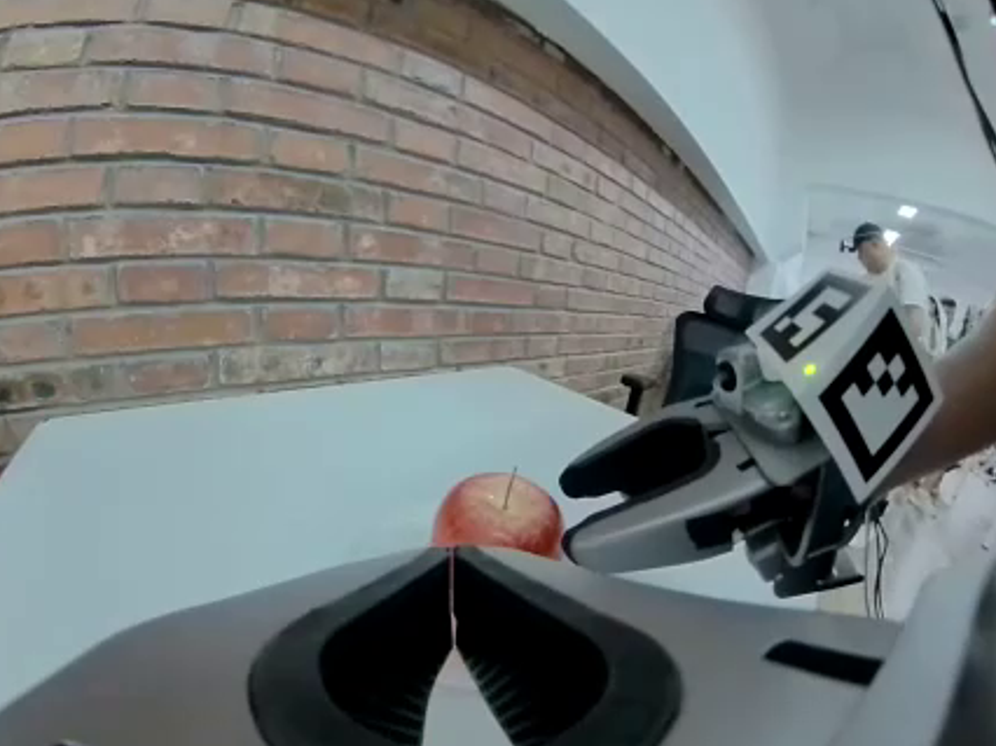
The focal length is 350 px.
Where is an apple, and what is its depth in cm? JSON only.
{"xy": [494, 506], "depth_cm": 18.7}
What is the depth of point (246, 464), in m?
0.314
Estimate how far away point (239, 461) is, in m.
0.314
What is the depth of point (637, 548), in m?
0.131
